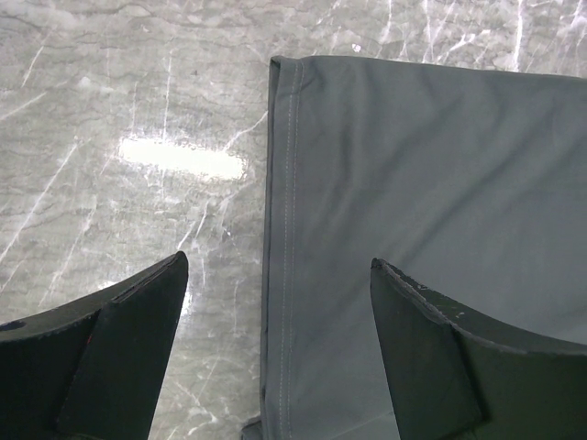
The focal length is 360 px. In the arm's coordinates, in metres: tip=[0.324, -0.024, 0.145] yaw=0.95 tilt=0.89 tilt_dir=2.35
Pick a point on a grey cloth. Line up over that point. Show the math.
Grey cloth: at (445, 173)
Where the gripper would land: (251, 243)
Error right in the picture ≈ 0.164 m
Error up in the picture ≈ 0.058 m
Picture right, in the arm's axes = (cos(yaw), sin(yaw)) = (cos(0.95), sin(0.95)) = (0.582, 0.813)
Picture up, in the arm's axes = (-sin(yaw), cos(yaw)) = (-0.813, 0.582)
Move = error right * picture right + error up * picture up = 0.164 * (0.582, 0.813) + 0.058 * (-0.813, 0.582) = (0.048, 0.167) m
New position = tip + move = (0.324, -0.024) + (0.048, 0.167) = (0.372, 0.143) m
Length of the move = sqrt(0.048^2 + 0.167^2) = 0.174 m
Lined up already (within 0.02 m)? 0.174 >= 0.02, so no
